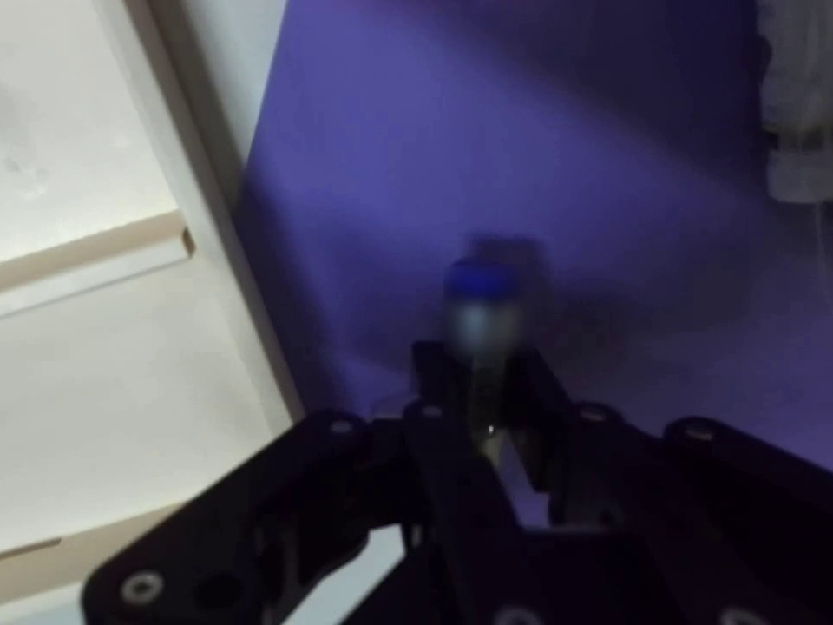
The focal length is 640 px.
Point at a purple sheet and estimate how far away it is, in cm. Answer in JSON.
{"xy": [523, 131], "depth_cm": 16.7}
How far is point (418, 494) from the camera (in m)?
0.104
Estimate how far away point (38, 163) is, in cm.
16.1
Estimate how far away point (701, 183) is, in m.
0.176
